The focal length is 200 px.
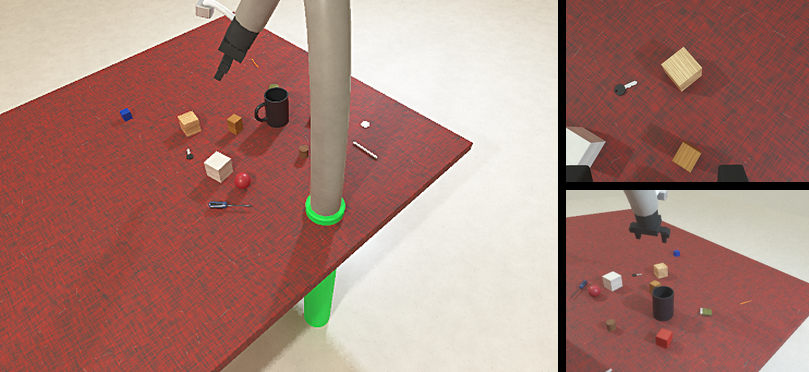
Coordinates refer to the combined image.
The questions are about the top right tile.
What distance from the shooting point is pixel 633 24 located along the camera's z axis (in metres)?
0.357

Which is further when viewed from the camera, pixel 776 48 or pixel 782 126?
pixel 776 48

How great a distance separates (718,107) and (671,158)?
107mm

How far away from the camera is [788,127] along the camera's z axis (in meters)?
0.309

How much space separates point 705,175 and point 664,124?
9.8cm

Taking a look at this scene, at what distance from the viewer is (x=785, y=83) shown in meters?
0.323

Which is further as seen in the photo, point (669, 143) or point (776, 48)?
point (776, 48)

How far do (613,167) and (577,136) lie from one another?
7.6 centimetres

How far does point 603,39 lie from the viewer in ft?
1.161

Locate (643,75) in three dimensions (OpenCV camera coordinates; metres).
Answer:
(-0.075, -0.026, 0.337)

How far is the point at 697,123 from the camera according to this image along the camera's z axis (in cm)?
31.7

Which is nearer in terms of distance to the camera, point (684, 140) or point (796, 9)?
point (684, 140)

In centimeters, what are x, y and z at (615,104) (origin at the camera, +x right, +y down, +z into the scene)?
(-11.9, 2.2, 32.9)

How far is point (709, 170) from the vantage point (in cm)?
30.2

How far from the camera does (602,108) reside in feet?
1.080

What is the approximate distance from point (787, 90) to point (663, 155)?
0.222 m

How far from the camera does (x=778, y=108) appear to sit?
1.034ft
